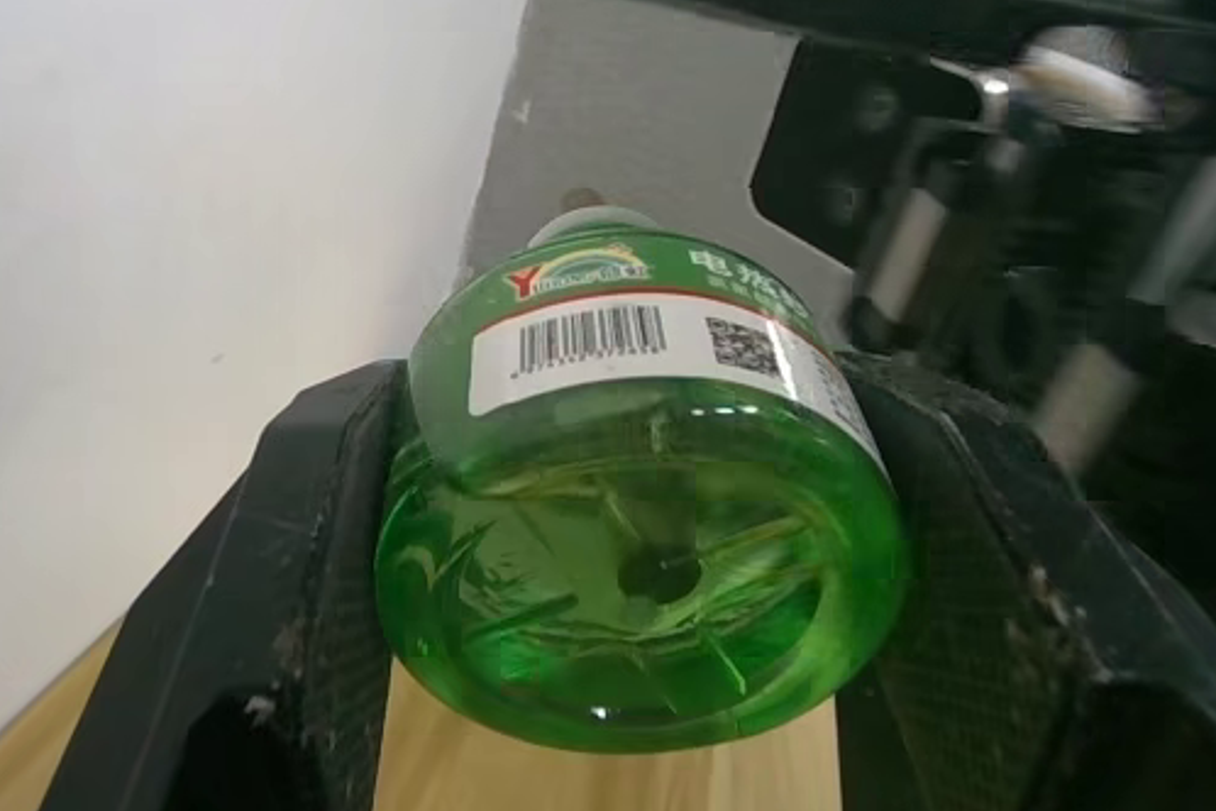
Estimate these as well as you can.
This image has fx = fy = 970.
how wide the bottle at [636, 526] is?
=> 4.1 centimetres
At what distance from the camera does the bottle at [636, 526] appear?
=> 7.4 centimetres
